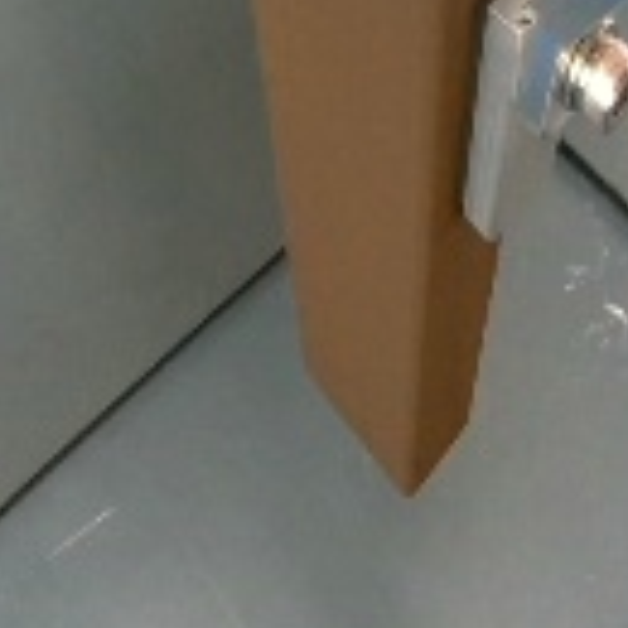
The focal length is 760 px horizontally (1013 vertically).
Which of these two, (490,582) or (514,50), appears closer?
(514,50)

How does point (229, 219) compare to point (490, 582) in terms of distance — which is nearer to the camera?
point (490, 582)

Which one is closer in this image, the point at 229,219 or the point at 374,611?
the point at 374,611

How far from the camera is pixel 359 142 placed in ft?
0.44

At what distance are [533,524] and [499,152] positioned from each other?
239 mm

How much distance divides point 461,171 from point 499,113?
1.8cm

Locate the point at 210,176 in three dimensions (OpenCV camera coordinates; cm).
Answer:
(-4.9, -4.9, 35.8)

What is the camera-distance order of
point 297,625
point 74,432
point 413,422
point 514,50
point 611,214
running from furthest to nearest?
point 611,214 → point 74,432 → point 297,625 → point 413,422 → point 514,50

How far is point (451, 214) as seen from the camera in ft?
0.45

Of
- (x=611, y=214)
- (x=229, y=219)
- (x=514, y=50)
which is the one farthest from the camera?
(x=611, y=214)

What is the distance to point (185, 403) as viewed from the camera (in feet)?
1.17

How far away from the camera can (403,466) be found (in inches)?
8.32

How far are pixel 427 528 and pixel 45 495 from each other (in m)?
0.17

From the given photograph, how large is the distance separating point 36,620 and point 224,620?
0.08 m

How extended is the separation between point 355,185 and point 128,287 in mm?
220

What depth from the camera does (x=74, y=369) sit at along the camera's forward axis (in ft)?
1.11

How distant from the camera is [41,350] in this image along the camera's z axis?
330mm

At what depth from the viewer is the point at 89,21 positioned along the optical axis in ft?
1.06

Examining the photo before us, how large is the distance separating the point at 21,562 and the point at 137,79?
0.533 ft

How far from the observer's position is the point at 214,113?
1.166 feet

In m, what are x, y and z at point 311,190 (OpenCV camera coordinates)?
(0.000, -0.020, 0.163)

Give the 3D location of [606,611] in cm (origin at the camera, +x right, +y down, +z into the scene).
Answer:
(12.1, 9.2, 31.3)

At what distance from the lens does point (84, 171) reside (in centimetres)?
33.0
